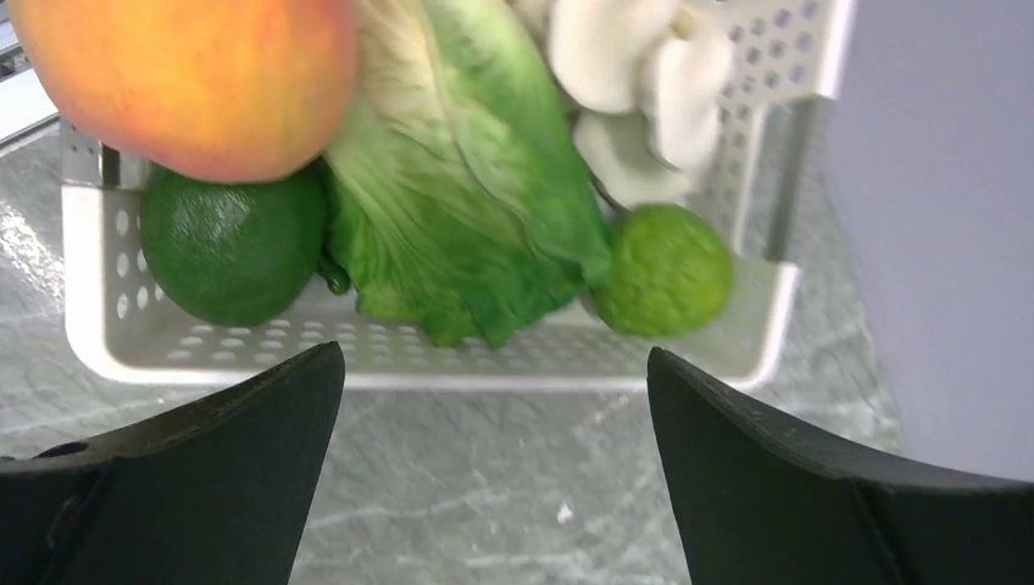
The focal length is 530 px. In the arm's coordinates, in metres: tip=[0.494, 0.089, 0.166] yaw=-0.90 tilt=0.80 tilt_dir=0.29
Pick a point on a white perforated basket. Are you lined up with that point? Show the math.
White perforated basket: at (427, 362)
Where the gripper would land, going straight down: (433, 308)
Offset right in the image ~ -0.004 m
Offset up in the image ~ -0.023 m
Image right, in the arm's axes = (cos(yaw), sin(yaw)) = (cos(-0.90), sin(-0.90)) = (0.622, -0.783)
Image up, in the arm's axes = (-sin(yaw), cos(yaw)) = (0.783, 0.622)
Move = offset right * image right + offset up * image up = -0.004 * (0.622, -0.783) + (-0.023) * (0.783, 0.622) = (-0.020, -0.011) m
Target = tip + move = (0.494, 0.089) + (-0.020, -0.011) = (0.474, 0.078) m
Length of the move = sqrt((-0.020)**2 + (-0.011)**2) = 0.023 m
Lined up (within 0.02 m)? 0.023 >= 0.02, so no
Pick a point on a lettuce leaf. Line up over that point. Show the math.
Lettuce leaf: at (463, 206)
Where the gripper would land, going straight down: (433, 308)
Offset right in the image ~ 0.006 m
Offset up in the image ~ 0.043 m
Image right, in the arm's axes = (cos(yaw), sin(yaw)) = (cos(-0.90), sin(-0.90)) = (0.622, -0.783)
Image up, in the arm's axes = (-sin(yaw), cos(yaw)) = (0.783, 0.622)
Move = offset right * image right + offset up * image up = 0.006 * (0.622, -0.783) + 0.043 * (0.783, 0.622) = (0.037, 0.022) m
Target = tip + move = (0.494, 0.089) + (0.037, 0.022) = (0.531, 0.111) m
Length of the move = sqrt(0.037**2 + 0.022**2) = 0.043 m
Lined up before the move (within 0.02 m)? 0.043 >= 0.02, so no
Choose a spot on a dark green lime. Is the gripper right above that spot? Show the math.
Dark green lime: at (232, 244)
Where the gripper would land, going straight down: (433, 308)
Offset right in the image ~ -0.074 m
Offset up in the image ~ 0.029 m
Image right, in the arm's axes = (cos(yaw), sin(yaw)) = (cos(-0.90), sin(-0.90)) = (0.622, -0.783)
Image up, in the arm's axes = (-sin(yaw), cos(yaw)) = (0.783, 0.622)
Move = offset right * image right + offset up * image up = -0.074 * (0.622, -0.783) + 0.029 * (0.783, 0.622) = (-0.023, 0.076) m
Target = tip + move = (0.494, 0.089) + (-0.023, 0.076) = (0.471, 0.165) m
Length of the move = sqrt((-0.023)**2 + 0.076**2) = 0.079 m
Lined up (within 0.02 m)? 0.079 >= 0.02, so no
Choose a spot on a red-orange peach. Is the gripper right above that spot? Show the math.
Red-orange peach: at (195, 73)
Where the gripper would land, going straight down: (433, 308)
Offset right in the image ~ -0.070 m
Offset up in the image ~ 0.071 m
Image right, in the arm's axes = (cos(yaw), sin(yaw)) = (cos(-0.90), sin(-0.90)) = (0.622, -0.783)
Image up, in the arm's axes = (-sin(yaw), cos(yaw)) = (0.783, 0.622)
Move = offset right * image right + offset up * image up = -0.070 * (0.622, -0.783) + 0.071 * (0.783, 0.622) = (0.012, 0.099) m
Target = tip + move = (0.494, 0.089) + (0.012, 0.099) = (0.506, 0.188) m
Length of the move = sqrt(0.012**2 + 0.099**2) = 0.100 m
Lined up (within 0.02 m)? 0.100 >= 0.02, so no
